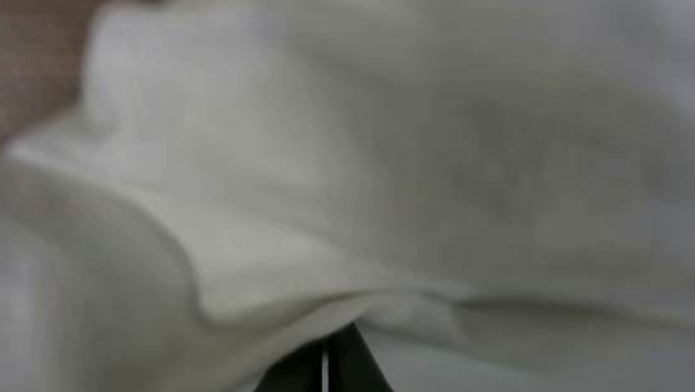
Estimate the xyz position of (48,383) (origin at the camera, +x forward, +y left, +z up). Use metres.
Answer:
(0.107, 0.081, -0.051)

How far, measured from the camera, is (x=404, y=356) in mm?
136

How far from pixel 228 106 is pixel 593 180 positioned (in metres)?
0.130

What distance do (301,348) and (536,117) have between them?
0.112 m

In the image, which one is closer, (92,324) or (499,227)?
(92,324)

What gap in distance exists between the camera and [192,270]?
0.119 metres

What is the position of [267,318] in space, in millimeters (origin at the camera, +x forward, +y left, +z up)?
(121, 24, -36)

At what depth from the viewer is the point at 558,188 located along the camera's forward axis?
14.9 centimetres

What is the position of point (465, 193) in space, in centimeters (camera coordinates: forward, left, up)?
(14.0, -4.0, 0.1)

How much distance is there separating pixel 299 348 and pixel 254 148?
0.203 feet

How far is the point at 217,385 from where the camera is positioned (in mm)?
116

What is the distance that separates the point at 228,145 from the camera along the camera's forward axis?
0.115 meters

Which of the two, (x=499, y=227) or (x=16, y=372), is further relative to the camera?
(x=499, y=227)

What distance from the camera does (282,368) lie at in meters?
0.066

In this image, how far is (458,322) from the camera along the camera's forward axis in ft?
0.469

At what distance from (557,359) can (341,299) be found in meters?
0.086

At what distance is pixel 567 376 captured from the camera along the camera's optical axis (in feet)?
0.505

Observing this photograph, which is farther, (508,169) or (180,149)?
(508,169)

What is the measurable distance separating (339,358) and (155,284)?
0.070 meters

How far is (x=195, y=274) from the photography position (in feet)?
0.390
